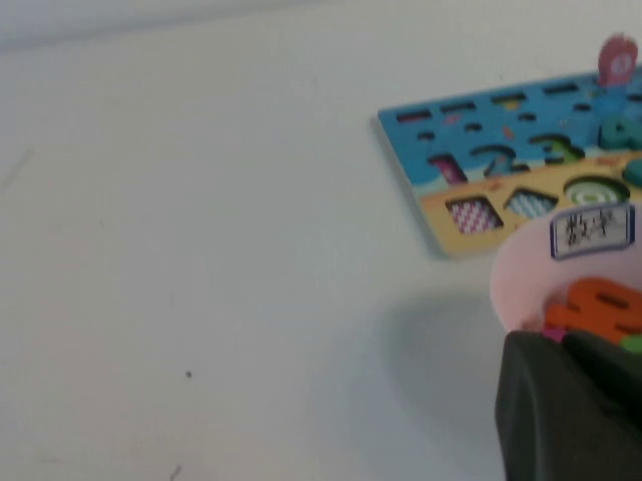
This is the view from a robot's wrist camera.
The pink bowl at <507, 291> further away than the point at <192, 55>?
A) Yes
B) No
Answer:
B
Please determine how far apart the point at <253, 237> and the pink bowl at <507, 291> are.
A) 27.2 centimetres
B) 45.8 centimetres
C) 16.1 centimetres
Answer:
C
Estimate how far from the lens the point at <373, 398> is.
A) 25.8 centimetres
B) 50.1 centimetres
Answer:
A
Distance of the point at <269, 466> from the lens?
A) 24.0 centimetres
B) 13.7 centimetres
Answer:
A
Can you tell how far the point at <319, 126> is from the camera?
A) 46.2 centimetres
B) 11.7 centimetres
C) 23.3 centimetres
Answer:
A
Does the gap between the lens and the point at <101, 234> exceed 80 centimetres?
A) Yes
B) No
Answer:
B
